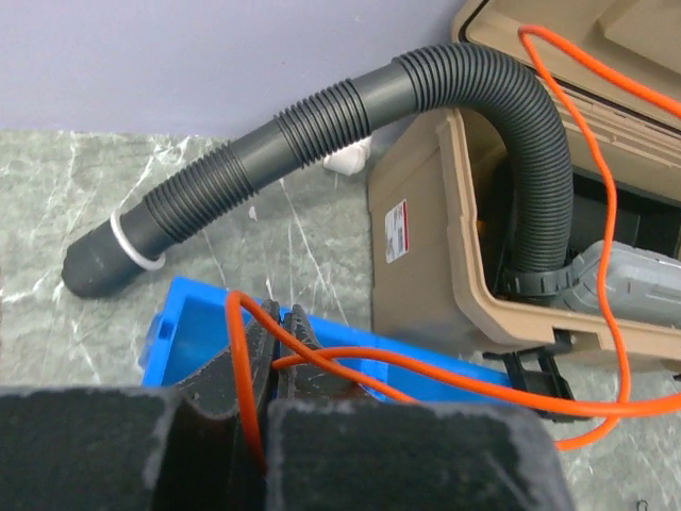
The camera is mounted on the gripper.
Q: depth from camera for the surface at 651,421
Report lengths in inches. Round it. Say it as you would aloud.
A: Twenty-four inches.
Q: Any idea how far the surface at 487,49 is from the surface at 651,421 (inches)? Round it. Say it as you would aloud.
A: Twenty-one inches.
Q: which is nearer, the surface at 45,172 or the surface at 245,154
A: The surface at 245,154.
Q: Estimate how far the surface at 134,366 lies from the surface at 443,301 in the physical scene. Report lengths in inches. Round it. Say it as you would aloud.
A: Ten inches.
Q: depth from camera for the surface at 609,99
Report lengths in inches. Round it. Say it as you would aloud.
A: Nineteen inches.
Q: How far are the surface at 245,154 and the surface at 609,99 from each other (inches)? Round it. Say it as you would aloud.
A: Fifteen inches.
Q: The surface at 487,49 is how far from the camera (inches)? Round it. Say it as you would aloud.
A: Fourteen inches.
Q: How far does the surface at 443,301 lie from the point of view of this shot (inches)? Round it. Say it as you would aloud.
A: Fourteen inches.
